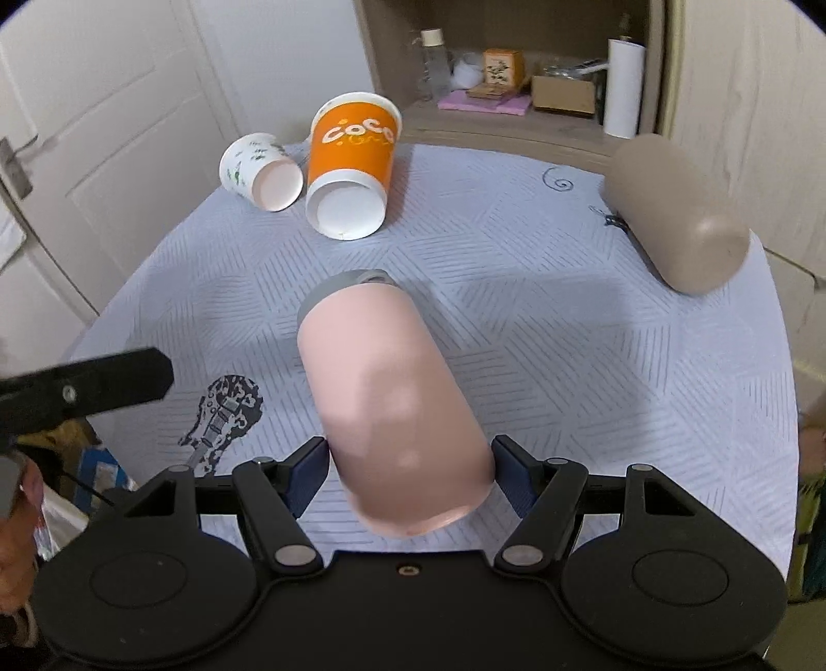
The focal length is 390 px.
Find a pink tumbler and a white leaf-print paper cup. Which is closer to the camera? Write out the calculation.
Pink tumbler: pixel (408, 446), depth ≈ 11.9 cm
White leaf-print paper cup: pixel (256, 169), depth ≈ 29.8 cm
Depths: 11.9 < 29.8
Closer to the camera: pink tumbler
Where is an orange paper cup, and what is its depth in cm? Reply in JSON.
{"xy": [354, 133], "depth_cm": 26.9}
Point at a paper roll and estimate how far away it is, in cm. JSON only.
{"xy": [618, 122], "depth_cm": 49.9}
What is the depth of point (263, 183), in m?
0.309
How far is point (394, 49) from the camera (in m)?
0.610
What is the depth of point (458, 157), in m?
0.338
